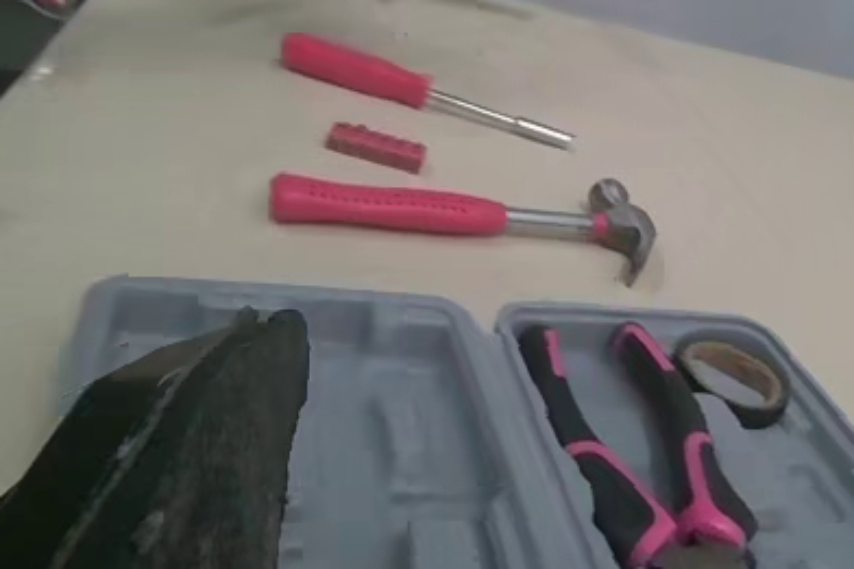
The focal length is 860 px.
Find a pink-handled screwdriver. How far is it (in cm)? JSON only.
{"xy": [316, 57], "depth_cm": 46.1}
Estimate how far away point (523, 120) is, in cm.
49.7
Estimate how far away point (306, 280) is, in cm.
30.8
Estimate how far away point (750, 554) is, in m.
0.23
